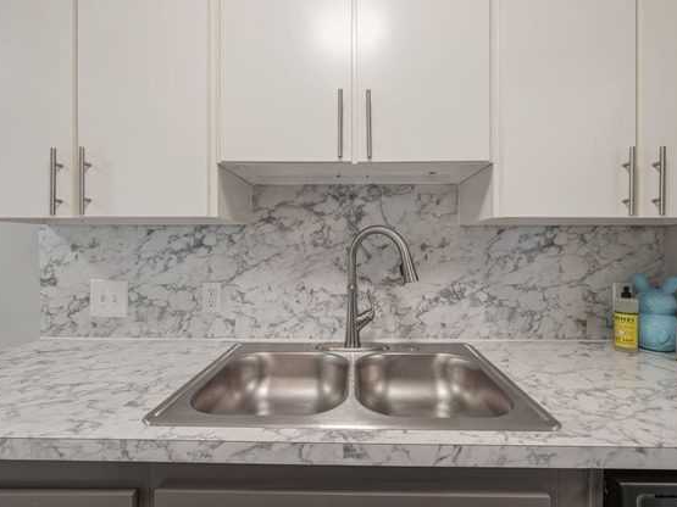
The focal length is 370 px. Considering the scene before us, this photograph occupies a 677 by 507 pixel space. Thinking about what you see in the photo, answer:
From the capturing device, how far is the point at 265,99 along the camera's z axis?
1006 mm

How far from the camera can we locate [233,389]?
115 centimetres

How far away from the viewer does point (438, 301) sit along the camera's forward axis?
4.37 feet

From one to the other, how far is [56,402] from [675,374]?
154 cm

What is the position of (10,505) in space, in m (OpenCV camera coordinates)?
(-0.61, 0.47, 0.71)

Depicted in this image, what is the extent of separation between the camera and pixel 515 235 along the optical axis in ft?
4.32

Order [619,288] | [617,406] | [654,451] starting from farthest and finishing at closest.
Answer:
[619,288], [617,406], [654,451]

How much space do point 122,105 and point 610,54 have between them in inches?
51.8

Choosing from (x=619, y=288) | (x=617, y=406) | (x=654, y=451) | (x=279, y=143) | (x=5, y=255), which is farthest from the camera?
(x=5, y=255)

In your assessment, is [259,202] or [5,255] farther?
[5,255]

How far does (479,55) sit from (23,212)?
130cm

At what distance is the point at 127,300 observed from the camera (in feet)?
4.52

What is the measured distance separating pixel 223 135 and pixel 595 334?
55.7 inches

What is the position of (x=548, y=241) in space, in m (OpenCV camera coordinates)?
(0.76, -0.04, 1.31)

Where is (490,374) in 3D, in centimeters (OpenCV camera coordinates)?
(42, 34, 102)

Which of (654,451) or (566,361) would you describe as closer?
(654,451)

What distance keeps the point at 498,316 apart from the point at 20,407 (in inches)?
53.6

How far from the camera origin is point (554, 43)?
3.17 ft

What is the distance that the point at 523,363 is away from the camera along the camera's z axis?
1088mm

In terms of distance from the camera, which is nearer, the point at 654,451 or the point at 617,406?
the point at 654,451

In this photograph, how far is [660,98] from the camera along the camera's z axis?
3.16 ft

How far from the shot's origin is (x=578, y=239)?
131 cm

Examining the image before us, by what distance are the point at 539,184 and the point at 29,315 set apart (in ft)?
5.90
